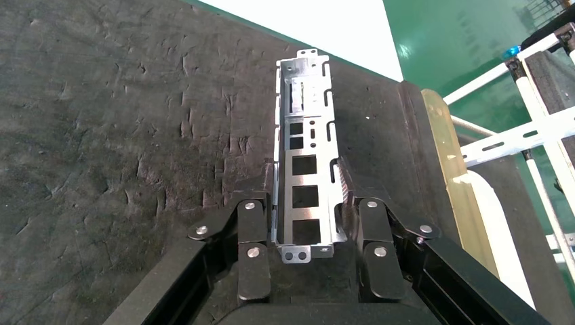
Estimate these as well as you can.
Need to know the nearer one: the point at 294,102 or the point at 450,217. The point at 294,102.
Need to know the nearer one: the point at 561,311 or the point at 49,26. The point at 49,26.
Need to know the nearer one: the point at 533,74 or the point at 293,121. The point at 293,121.
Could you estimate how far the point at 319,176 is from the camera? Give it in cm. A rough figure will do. Approx. 16 centimeters.
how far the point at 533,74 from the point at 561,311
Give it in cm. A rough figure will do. Approx. 124 centimeters.
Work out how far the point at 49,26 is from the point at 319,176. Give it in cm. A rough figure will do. Approx. 15 centimeters.
